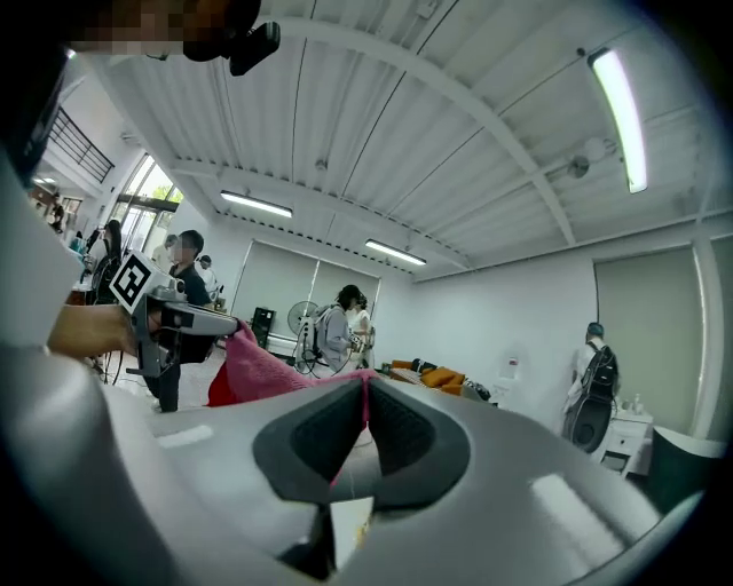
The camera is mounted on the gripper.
Find the depth of the point at column 353, row 132.
(A) 1.33 m
(B) 2.72 m
(A)
Distance of the point at column 450, row 315 from the lens?
(A) 3.70 m
(B) 6.22 m
(A)
Which is closer to the camera if you compare the point at column 228, row 262 and the point at column 296, row 203?
(A) the point at column 296, row 203
(B) the point at column 228, row 262
(A)
Need depth of the point at column 383, row 278 from the camera.
(A) 5.10 m
(B) 2.76 m
(A)
Could you estimate how far the point at column 412, row 278 is from the camera?
(A) 3.51 m
(B) 8.12 m
(C) 5.34 m
(D) 2.31 m
(C)
Is the point at column 363, row 267 less than 4 m out from the lens?
(A) No
(B) Yes
(A)
Distance between the point at column 450, row 315 and the point at column 363, row 267 please
(A) 3.93 m
(B) 5.82 m
(C) 2.65 m
(C)
